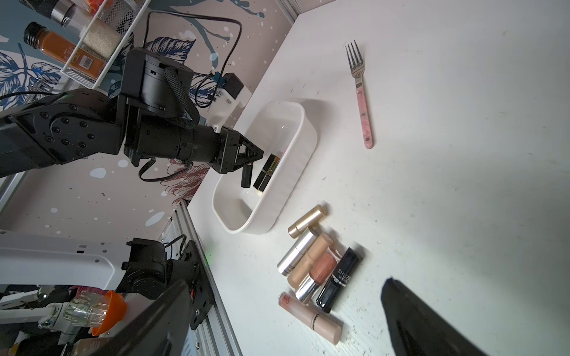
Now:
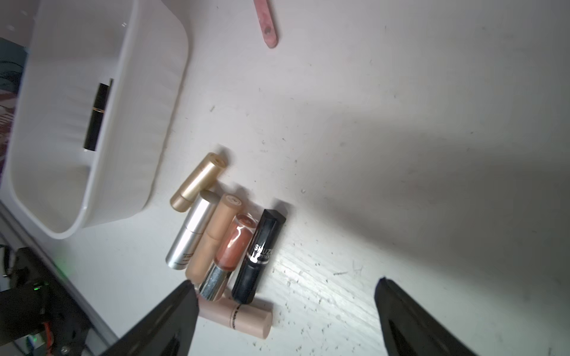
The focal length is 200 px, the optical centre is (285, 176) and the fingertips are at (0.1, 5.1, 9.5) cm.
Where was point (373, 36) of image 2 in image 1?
[441, 150]
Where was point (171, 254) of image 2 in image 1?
[281, 263]
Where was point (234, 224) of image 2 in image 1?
[327, 253]
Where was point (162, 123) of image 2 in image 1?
[292, 182]
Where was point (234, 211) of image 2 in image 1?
[328, 243]
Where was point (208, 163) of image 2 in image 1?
[317, 210]
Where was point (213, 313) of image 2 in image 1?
[299, 312]
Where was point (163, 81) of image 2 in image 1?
[300, 159]
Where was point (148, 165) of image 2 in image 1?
[279, 205]
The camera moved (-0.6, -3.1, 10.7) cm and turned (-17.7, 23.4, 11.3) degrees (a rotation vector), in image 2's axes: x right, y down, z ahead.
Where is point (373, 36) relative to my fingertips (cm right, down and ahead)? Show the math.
Same point in image 1: (441, 150)
Lens distortion: small
With the camera's turn undone = (441, 150) rotated by (17.7, -23.4, -11.3) degrees = (333, 73)
Shift in x = 333 - 373 = -40 px
Pixels from centre = 333 - 285 = 48 px
Depth = (focal length * move right - pixels from centre * move ahead) / shift = (200 * (-0.6) - 48 * 10.7) / (-40) = (-120 - 513.6) / (-40) = -633.6 / (-40) = 15.8 cm
Right of the camera ≈ 6.9 cm
Down from the camera ≈ -10.3 cm
Offset = (right, down, depth) - fingertips = (6.9, -10.3, 15.8) - (0.1, 5.1, 9.5) = (6.8, -15.4, 6.3) cm
Between the fingers? no
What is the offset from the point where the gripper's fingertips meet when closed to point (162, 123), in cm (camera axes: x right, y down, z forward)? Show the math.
Same point in image 1: (292, 182)
Lens distortion: small
With the camera's turn undone = (292, 182) rotated by (17.7, -23.4, -11.3) degrees = (199, 123)
Shift in x = 199 - 162 = 37 px
Pixels from centre = 199 - 285 = -86 px
Depth = (focal length * move right - pixels from centre * move ahead) / shift = (200 * (-0.6) - (-86) * 10.7) / 37 = (-120 - (-920.2)) / 37 = 800.2 / 37 = 21.6 cm
Right of the camera ≈ -13.3 cm
Down from the camera ≈ -5.3 cm
Offset = (right, down, depth) - fingertips = (-13.3, -5.3, 21.6) - (0.1, 5.1, 9.5) = (-13.4, -10.4, 12.1) cm
Between the fingers? no
